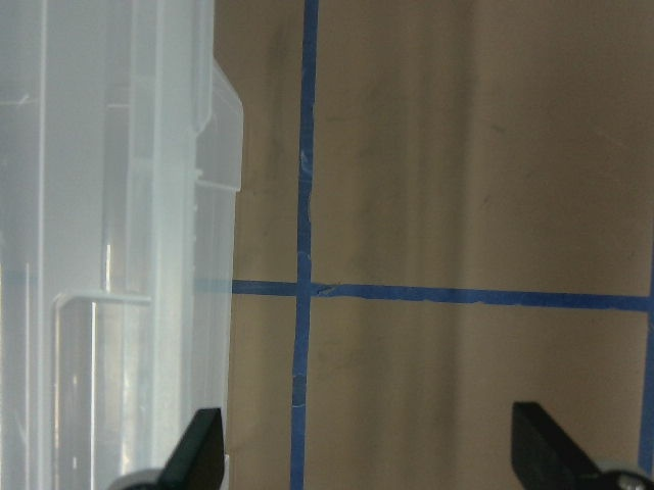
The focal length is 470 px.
Question: What's the camera's distance to the point at (167, 340), in inches? Digits only.
Answer: 7.8

Question: Estimate depth: the point at (481, 225). Answer in inches. Digits only.
Answer: 13.1

Question: Kindly provide the distance between the point at (325, 404) and the point at (481, 225). Answer in inches. Digits only.
Answer: 6.8

